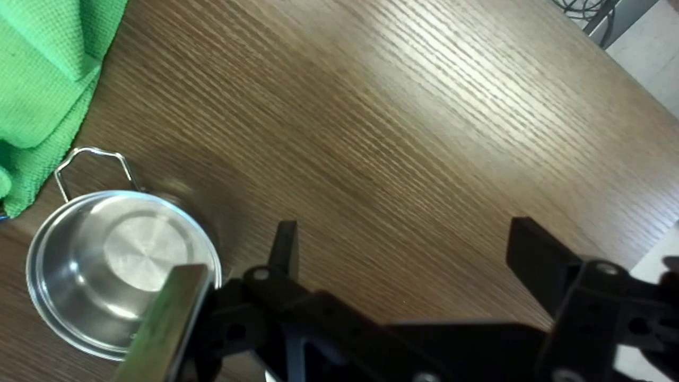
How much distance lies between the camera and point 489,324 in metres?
0.096

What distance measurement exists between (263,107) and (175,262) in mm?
110

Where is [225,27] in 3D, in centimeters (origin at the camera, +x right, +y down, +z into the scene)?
(-6.2, -8.9, 21.1)

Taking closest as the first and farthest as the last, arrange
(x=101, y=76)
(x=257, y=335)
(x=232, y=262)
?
(x=257, y=335) → (x=101, y=76) → (x=232, y=262)

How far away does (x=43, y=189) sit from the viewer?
8.78 inches

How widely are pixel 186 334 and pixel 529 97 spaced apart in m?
0.226

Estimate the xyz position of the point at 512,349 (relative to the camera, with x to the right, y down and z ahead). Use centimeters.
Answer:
(3.8, 3.5, 8.7)

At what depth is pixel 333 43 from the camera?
21.7 centimetres

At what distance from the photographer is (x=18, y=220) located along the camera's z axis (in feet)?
0.742

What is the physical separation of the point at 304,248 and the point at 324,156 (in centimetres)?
6.0

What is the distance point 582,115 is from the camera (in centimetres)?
24.2

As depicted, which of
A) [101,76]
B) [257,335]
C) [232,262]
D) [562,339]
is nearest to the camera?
[562,339]

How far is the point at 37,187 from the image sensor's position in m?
0.217

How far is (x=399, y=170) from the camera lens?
0.780 ft

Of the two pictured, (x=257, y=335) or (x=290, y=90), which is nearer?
(x=257, y=335)

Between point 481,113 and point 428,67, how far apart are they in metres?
0.043

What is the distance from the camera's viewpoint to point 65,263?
0.224 metres

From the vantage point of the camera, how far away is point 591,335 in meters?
0.082

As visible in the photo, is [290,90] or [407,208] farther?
[407,208]

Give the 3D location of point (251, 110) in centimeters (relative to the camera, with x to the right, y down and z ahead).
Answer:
(-5.1, -4.7, 22.2)

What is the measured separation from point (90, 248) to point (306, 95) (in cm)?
15.7

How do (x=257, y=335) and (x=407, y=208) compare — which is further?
(x=407, y=208)

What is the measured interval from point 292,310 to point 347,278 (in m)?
0.166
